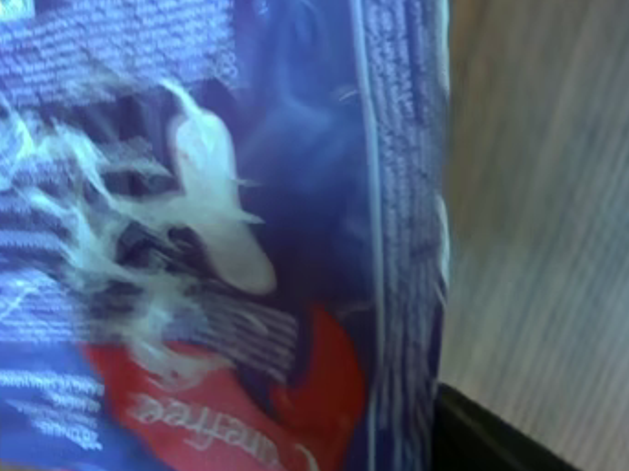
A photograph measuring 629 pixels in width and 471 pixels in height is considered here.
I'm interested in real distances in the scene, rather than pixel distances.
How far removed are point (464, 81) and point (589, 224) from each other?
4.4 cm

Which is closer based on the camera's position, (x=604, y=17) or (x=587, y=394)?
(x=604, y=17)

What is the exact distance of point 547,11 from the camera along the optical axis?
5.25 inches

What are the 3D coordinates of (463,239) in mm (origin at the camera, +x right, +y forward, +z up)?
(35, 154, -1)

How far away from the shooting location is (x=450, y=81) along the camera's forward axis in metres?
0.141

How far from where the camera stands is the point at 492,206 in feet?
0.493

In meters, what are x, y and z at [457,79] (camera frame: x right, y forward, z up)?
(0.032, 0.141, 0.035)

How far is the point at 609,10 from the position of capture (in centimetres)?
13.2

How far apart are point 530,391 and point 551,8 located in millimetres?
94

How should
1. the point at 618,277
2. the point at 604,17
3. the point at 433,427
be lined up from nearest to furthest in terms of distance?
the point at 433,427 → the point at 604,17 → the point at 618,277

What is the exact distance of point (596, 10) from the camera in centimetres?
13.2

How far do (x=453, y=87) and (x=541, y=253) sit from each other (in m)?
0.045

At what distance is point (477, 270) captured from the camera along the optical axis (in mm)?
157

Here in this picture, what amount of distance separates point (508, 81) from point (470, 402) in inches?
3.10

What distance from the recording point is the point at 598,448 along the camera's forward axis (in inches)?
6.69

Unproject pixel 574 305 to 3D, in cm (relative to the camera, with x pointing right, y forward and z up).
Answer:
(6.1, 15.7, -1.6)

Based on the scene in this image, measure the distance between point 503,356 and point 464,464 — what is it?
85 mm

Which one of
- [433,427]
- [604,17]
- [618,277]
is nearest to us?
[433,427]

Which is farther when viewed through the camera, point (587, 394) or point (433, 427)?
point (587, 394)

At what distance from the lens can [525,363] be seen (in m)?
0.164

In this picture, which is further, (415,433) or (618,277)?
(618,277)

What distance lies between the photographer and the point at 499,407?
6.70 inches
